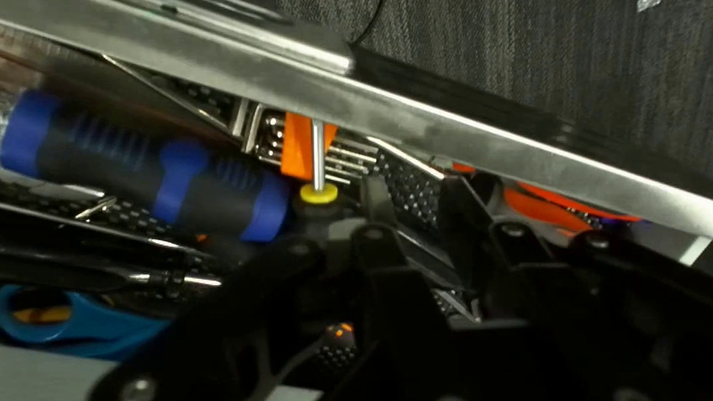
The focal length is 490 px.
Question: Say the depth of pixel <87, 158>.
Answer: Pixel <87, 158> sits about 0.166 m away.

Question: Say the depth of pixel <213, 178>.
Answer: Pixel <213, 178> sits about 0.176 m away.

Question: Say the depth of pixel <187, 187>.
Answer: Pixel <187, 187> sits about 0.173 m away.

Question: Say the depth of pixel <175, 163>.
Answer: Pixel <175, 163> sits about 0.173 m away.

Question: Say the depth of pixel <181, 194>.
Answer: Pixel <181, 194> sits about 0.172 m away.

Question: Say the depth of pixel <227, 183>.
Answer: Pixel <227, 183> sits about 0.177 m away.

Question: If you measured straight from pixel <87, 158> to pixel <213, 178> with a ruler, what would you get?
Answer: About 0.043 m, straight-line.

